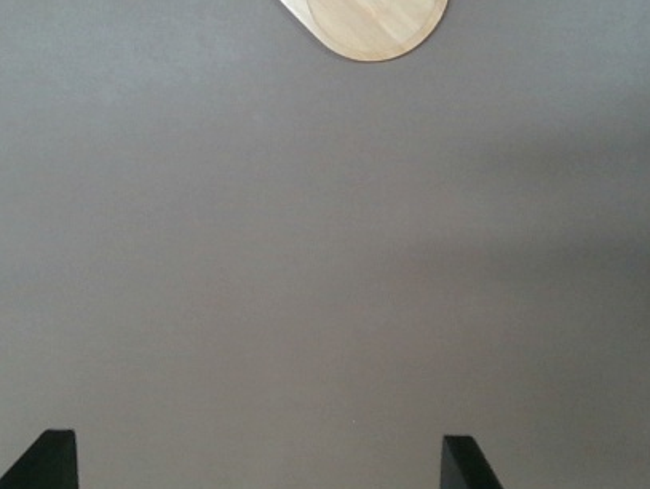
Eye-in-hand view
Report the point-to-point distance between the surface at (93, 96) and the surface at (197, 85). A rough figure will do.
approximately 103 mm
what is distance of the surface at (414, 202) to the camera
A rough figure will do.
approximately 605 mm
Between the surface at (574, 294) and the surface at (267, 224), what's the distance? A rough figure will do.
approximately 312 mm
